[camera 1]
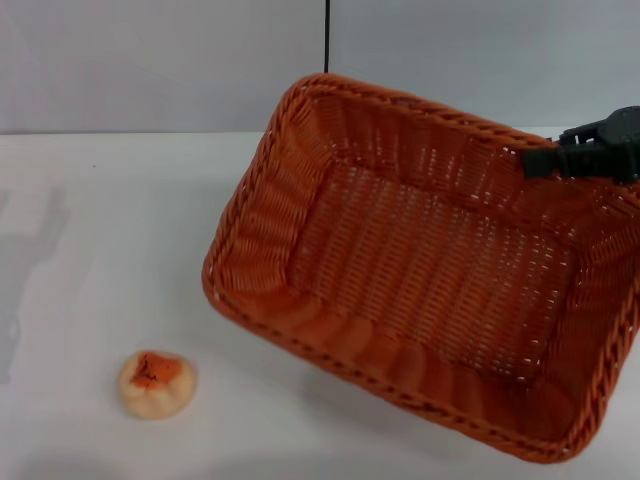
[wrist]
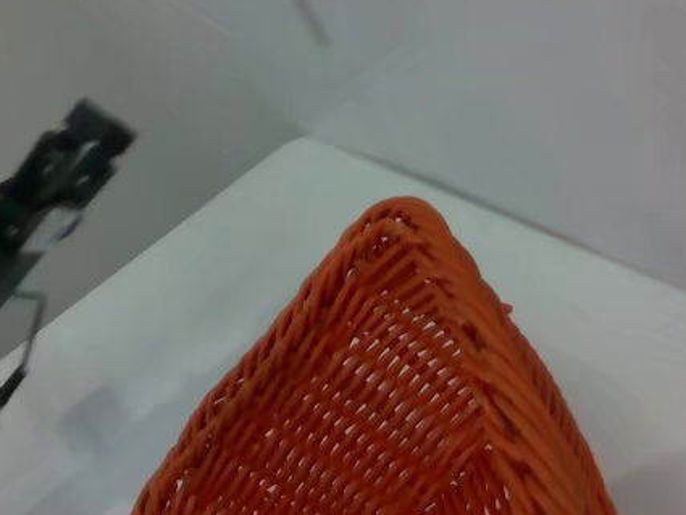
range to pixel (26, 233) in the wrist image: 51 cm.
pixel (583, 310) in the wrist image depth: 55 cm.
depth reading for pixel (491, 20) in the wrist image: 48 cm.
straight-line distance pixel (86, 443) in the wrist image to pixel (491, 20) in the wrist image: 41 cm.
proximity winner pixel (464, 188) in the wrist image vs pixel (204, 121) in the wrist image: Pixel (464, 188) in the wrist image.
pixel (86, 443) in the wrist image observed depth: 69 cm.
